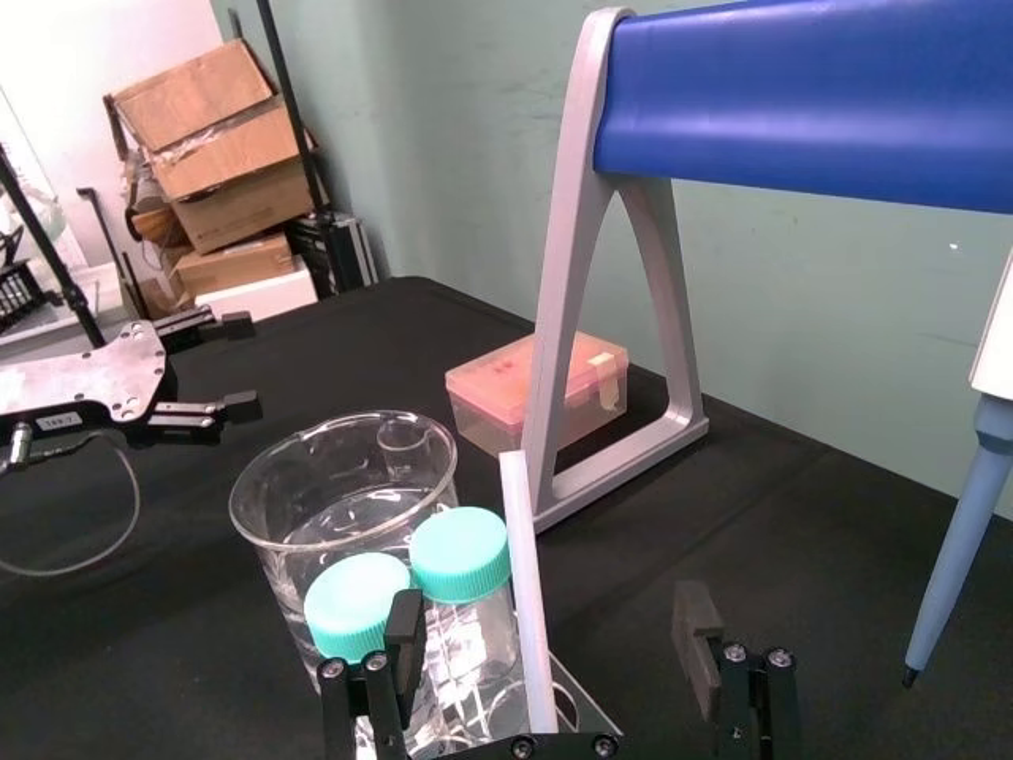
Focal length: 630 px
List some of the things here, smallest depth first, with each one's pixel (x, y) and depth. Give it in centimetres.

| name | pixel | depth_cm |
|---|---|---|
| white plastic stick | [542, 711] | 14.9 |
| clear bottle with teal cap | [347, 607] | 18.9 |
| clear bottle with teal cap | [459, 559] | 20.1 |
| clear glass beaker | [331, 491] | 29.6 |
| pink plastic box | [488, 393] | 44.1 |
| cardboard box | [166, 108] | 157.7 |
| cardboard box | [263, 135] | 167.8 |
| cardboard box | [236, 265] | 171.2 |
| cardboard box | [242, 208] | 173.7 |

